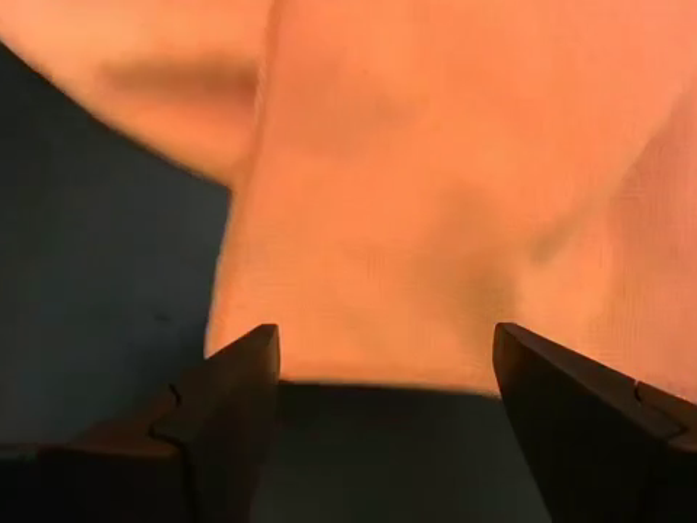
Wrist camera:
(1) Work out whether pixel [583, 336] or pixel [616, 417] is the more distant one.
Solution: pixel [583, 336]
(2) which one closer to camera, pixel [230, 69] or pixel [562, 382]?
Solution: pixel [562, 382]
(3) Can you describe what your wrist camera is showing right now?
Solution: A bright orange fabric with soft folds fills most of the upper part of the view, lying on a dark surface. Two dark gripper fingers reach in from the lower left and lower right corners, on either side of the fabric's lower edge.
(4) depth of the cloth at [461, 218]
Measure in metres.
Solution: 0.161m
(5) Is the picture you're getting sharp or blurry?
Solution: It is rather blurry, with soft edges and little fine detail.
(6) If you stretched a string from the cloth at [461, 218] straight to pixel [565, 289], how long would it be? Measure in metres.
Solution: 0.046m
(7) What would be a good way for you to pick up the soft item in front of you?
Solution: Pinch an edge or fold gently, then lift slowly.
